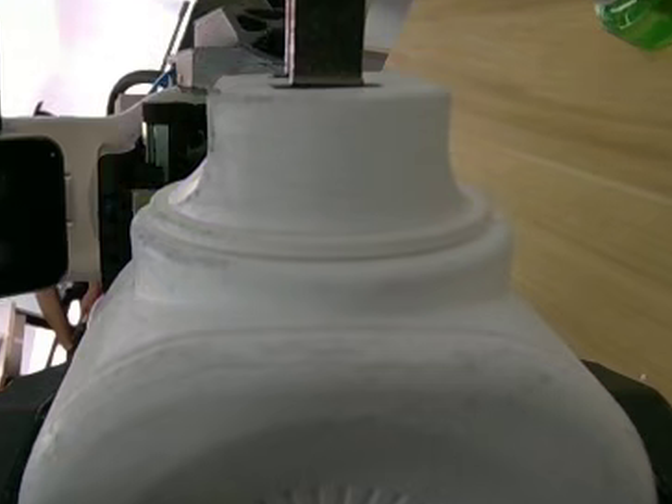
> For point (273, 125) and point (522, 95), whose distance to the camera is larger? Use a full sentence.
As for point (273, 125) and point (522, 95), the farther away is point (522, 95).
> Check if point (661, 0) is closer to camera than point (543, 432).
Nope
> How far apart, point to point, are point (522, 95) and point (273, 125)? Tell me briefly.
Straight-line distance, point (522, 95) to point (273, 125): 43.5 cm.
